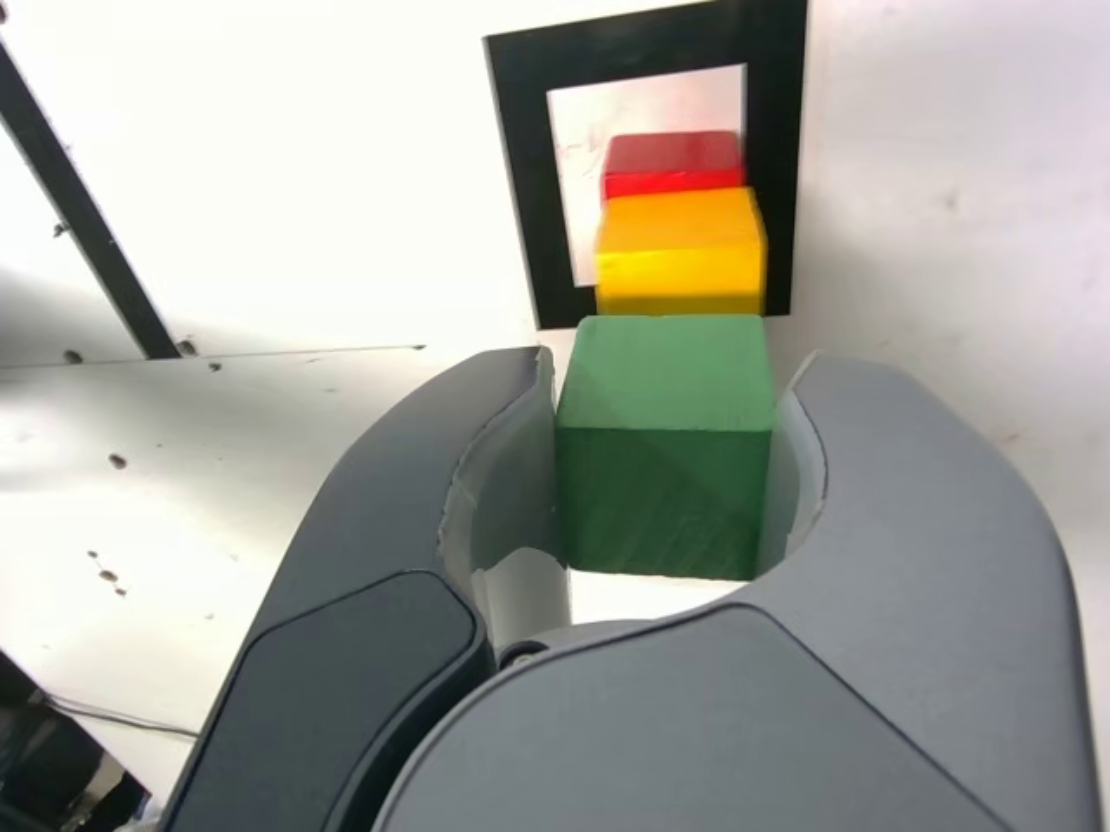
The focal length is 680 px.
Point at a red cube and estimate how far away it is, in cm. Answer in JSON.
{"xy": [646, 163], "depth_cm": 19.9}
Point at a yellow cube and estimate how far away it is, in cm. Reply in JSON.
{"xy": [684, 252], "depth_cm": 16.1}
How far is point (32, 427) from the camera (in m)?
0.358
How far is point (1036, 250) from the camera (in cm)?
22.6
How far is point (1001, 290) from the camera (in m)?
0.236
